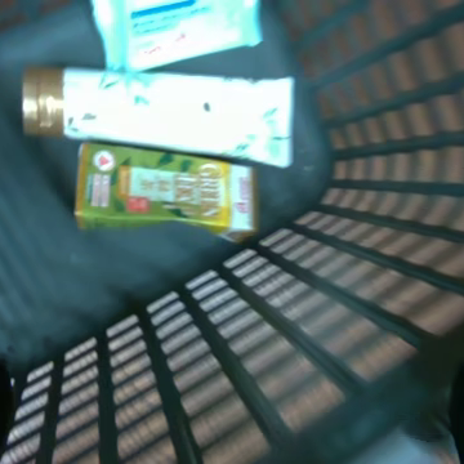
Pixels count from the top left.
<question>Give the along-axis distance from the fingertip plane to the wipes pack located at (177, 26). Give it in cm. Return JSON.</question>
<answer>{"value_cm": 27.8}</answer>
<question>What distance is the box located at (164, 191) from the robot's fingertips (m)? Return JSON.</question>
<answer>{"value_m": 0.233}</answer>
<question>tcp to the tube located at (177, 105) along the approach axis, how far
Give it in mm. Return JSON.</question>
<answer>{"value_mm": 262}</answer>
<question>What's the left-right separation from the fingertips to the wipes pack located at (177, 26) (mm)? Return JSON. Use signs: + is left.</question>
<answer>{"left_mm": 35}</answer>
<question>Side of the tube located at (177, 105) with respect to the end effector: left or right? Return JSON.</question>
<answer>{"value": "left"}</answer>
